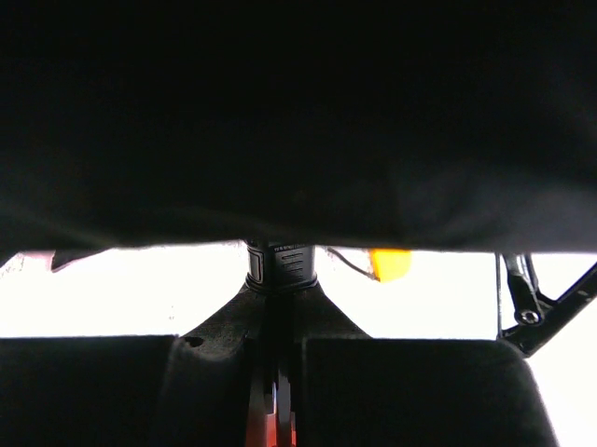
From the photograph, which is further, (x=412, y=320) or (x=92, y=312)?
(x=412, y=320)

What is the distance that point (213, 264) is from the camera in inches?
17.79

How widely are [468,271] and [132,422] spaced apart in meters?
0.61

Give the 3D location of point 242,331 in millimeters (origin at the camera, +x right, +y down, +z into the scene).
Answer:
(-13, 23, 81)

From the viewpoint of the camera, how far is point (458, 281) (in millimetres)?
565

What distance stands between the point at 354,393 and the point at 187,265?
1.434ft

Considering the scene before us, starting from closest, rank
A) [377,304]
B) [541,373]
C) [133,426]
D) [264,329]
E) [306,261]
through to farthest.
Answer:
[133,426]
[264,329]
[306,261]
[377,304]
[541,373]

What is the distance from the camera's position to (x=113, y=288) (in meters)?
0.42

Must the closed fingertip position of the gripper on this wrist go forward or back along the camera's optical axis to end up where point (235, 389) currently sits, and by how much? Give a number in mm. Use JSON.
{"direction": "back", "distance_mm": 99}

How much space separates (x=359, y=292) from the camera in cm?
51.2

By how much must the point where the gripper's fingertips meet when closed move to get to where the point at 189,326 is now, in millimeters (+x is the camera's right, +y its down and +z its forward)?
(-128, 102, 292)

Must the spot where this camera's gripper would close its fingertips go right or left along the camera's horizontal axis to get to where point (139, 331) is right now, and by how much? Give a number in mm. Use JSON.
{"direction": "left", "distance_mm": 182}

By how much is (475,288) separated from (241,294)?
21.97 inches

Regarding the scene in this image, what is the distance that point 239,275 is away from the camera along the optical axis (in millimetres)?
462

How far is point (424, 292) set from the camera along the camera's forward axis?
0.55m

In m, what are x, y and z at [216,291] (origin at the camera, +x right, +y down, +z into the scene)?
(-0.104, 0.081, 0.452)

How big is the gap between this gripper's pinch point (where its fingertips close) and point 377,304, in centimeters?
39.9

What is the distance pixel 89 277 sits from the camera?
409 mm

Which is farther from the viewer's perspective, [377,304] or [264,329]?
[377,304]

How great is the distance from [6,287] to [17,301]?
1.8 cm

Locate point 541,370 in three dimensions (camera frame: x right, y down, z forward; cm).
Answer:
(37.5, 22.6, 56.4)

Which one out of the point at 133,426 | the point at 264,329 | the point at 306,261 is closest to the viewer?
the point at 133,426

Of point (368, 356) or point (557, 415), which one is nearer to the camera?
point (368, 356)

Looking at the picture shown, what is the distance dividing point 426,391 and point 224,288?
44.3 cm

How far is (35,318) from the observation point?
392mm

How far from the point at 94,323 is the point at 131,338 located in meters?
0.44

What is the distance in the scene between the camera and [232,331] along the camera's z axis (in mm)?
81
